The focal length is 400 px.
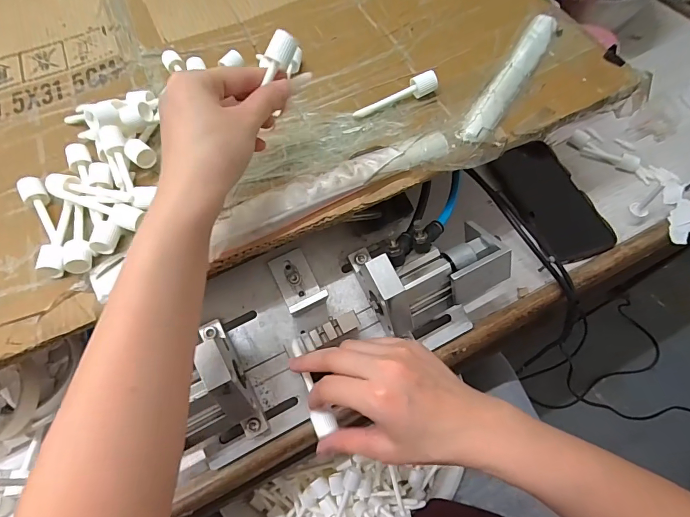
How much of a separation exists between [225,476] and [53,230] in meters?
0.259

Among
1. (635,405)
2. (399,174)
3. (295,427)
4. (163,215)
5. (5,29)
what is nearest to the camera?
(163,215)

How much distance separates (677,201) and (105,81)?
2.169ft

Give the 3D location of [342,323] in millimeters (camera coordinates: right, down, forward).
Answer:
(-2, 59, 360)

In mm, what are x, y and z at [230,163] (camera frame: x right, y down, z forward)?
(-70, -58, 243)

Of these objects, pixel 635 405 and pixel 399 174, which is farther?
pixel 635 405

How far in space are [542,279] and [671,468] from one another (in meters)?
0.997

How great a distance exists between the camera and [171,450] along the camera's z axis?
0.739 feet

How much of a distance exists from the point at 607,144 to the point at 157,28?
0.581m

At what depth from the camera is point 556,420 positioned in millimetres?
1159

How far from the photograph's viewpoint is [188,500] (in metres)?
0.352

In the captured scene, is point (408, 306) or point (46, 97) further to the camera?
point (46, 97)

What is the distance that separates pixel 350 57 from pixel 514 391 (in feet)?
1.670

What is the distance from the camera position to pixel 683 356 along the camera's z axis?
1.198 meters

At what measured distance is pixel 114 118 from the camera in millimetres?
339

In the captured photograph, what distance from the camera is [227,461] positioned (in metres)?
0.361

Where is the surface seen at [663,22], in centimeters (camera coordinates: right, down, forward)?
(53.0, -39.2, 66.2)

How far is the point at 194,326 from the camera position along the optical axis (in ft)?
0.803

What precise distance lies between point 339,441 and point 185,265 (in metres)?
0.168

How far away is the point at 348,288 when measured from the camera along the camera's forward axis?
0.400m

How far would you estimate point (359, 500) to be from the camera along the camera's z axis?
47.5 cm

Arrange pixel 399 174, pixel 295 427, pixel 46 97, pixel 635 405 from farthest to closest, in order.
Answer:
pixel 635 405
pixel 46 97
pixel 295 427
pixel 399 174
